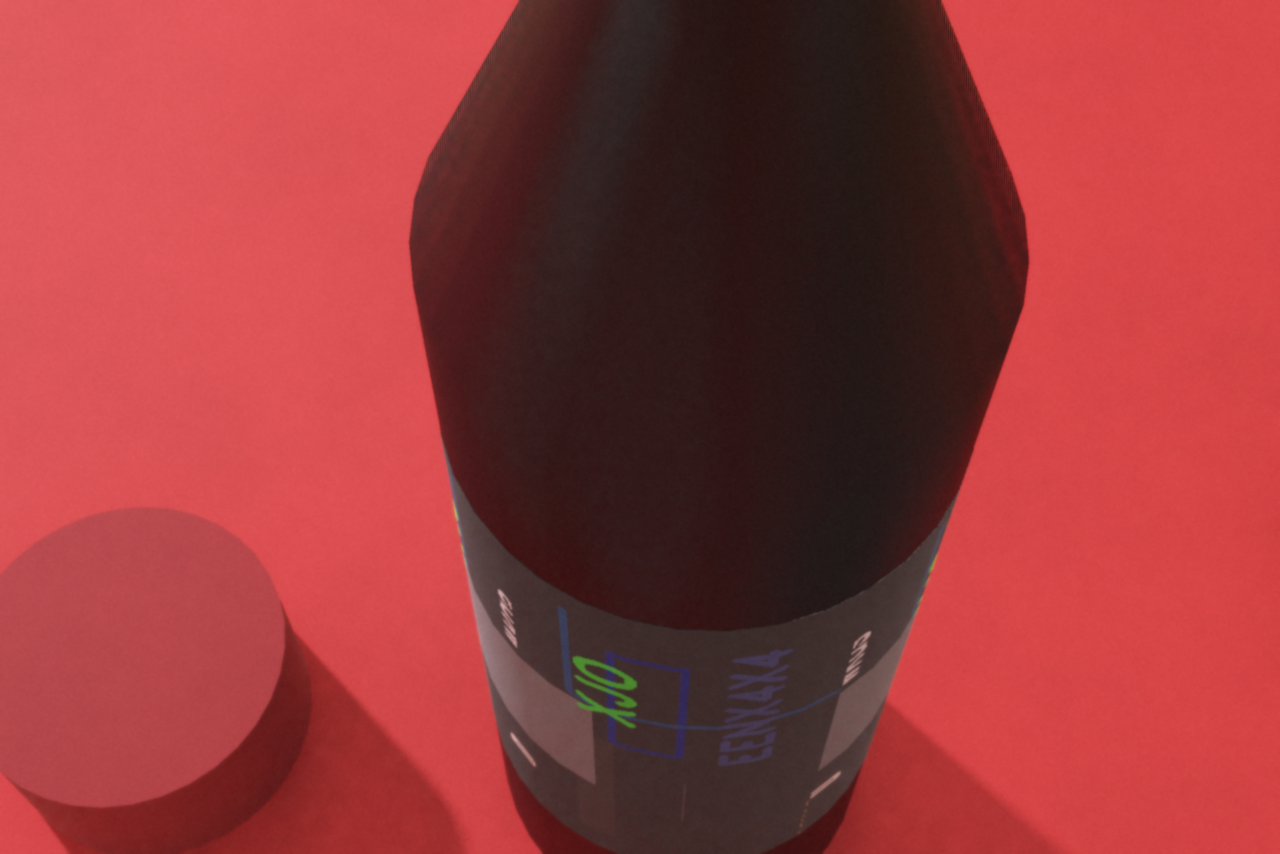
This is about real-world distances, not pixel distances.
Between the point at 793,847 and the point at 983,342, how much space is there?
0.526 feet

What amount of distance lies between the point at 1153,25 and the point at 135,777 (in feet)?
1.075

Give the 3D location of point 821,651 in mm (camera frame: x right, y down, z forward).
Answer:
(25, 31, 243)

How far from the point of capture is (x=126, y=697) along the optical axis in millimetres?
346

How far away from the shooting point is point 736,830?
0.307m

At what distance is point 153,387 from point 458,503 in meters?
0.197

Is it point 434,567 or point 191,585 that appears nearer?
point 191,585

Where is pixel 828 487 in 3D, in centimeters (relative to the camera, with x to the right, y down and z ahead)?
(2.1, 0.7, 19.8)

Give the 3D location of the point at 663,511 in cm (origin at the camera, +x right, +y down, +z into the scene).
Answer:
(0.3, 1.0, 20.0)

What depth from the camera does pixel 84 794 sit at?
0.336 metres

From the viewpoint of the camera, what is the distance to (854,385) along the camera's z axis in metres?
0.191

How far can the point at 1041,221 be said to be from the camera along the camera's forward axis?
0.446 metres

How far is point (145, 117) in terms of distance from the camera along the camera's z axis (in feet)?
1.514

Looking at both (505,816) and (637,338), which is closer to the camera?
(637,338)

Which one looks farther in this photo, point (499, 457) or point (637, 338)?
point (499, 457)

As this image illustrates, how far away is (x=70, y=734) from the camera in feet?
1.123

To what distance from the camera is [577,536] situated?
21.3cm

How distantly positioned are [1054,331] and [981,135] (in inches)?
9.60

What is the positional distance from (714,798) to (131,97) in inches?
10.73

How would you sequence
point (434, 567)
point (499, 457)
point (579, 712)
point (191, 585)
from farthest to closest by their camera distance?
1. point (434, 567)
2. point (191, 585)
3. point (579, 712)
4. point (499, 457)

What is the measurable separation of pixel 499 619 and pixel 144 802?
112 mm

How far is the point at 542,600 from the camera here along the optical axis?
0.781 feet

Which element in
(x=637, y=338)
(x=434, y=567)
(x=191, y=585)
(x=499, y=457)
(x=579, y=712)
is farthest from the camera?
(x=434, y=567)
